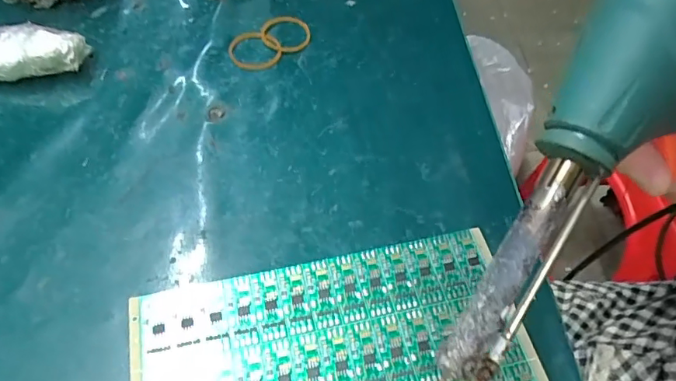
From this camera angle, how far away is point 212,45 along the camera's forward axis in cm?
31.5

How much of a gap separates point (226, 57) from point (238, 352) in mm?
183

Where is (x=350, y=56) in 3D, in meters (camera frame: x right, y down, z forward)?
(0.007, -0.083, 0.314)

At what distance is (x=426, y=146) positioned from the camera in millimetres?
281

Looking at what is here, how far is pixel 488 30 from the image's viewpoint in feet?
5.078

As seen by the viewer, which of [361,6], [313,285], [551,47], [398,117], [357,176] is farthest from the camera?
[551,47]

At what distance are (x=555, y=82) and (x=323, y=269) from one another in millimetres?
1407

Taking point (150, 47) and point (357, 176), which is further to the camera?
point (150, 47)

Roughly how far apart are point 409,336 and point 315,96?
5.83 inches

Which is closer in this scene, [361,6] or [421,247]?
[421,247]

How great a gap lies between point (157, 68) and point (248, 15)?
70mm

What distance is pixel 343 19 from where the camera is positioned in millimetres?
336

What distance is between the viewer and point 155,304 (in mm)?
221

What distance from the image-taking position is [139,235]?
9.61 inches

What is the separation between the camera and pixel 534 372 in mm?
212

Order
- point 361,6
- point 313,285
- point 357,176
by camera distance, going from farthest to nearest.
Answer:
point 361,6
point 357,176
point 313,285

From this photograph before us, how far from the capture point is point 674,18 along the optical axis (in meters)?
0.164

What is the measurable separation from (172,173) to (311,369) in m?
0.125

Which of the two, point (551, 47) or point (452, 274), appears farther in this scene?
point (551, 47)

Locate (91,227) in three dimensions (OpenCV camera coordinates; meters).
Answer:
(-0.119, 0.018, 0.244)

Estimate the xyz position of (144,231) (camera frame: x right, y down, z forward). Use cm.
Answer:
(-9.4, 2.0, 24.6)

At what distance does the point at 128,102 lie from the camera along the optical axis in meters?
0.286

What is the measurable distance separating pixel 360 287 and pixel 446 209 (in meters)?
0.063
